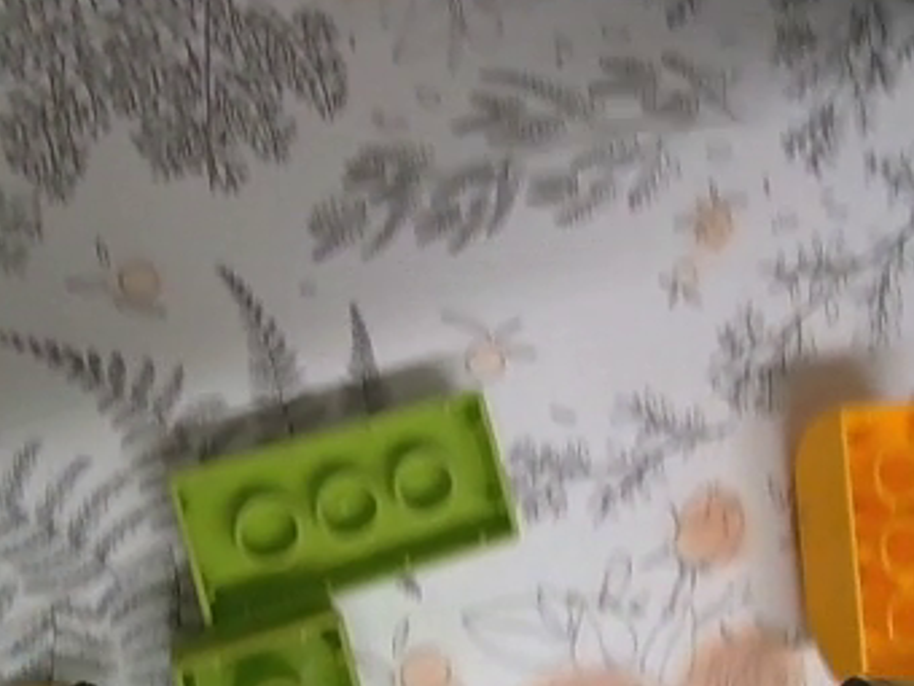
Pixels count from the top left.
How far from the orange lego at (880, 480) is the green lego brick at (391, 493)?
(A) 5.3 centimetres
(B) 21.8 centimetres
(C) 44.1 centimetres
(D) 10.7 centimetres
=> D
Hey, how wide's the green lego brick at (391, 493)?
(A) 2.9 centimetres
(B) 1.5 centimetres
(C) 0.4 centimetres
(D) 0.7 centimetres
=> A
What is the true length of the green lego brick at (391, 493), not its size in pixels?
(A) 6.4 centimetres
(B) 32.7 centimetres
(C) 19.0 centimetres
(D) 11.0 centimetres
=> A
